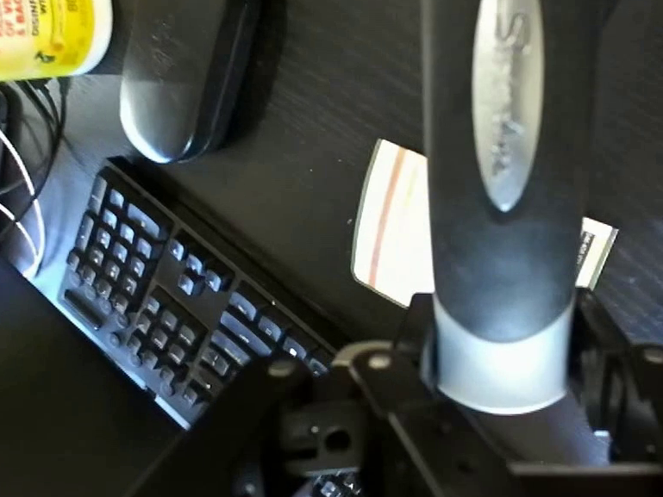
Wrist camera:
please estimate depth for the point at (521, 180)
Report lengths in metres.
about 0.127 m

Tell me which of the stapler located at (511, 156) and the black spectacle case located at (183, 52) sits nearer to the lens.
the stapler

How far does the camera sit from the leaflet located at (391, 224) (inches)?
about 15.8 in

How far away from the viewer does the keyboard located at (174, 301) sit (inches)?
about 19.7 in

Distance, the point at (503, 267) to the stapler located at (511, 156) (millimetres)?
about 26 mm

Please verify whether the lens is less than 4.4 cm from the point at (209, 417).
no

